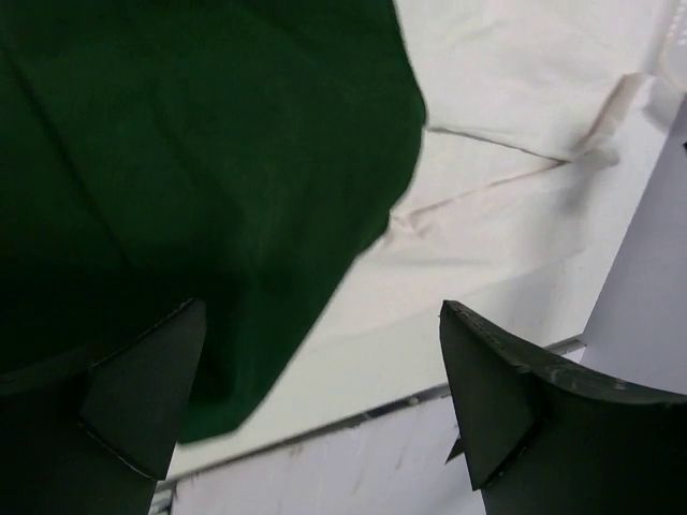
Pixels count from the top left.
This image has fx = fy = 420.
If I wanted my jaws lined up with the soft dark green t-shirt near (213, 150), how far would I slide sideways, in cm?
left by 5.1
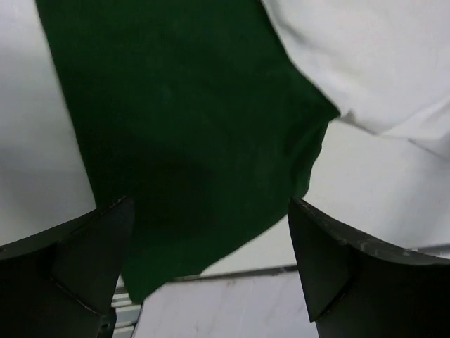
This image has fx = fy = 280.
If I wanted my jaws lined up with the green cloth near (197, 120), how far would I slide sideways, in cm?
left by 1.1
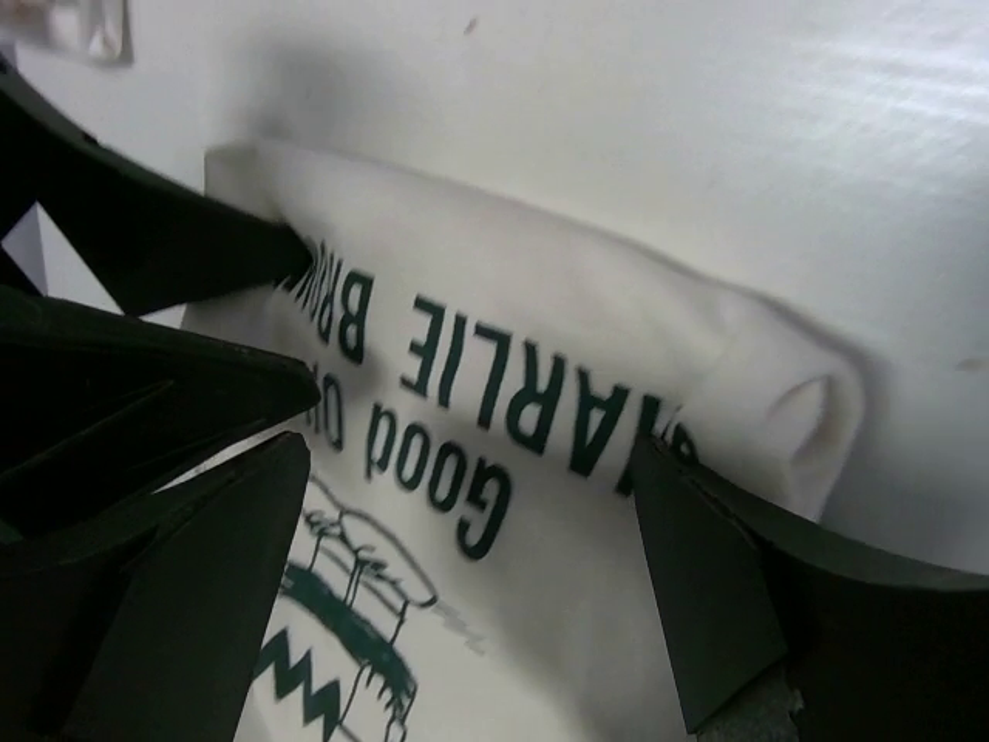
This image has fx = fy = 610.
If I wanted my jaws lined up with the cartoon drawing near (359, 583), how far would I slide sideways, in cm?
left by 4.2
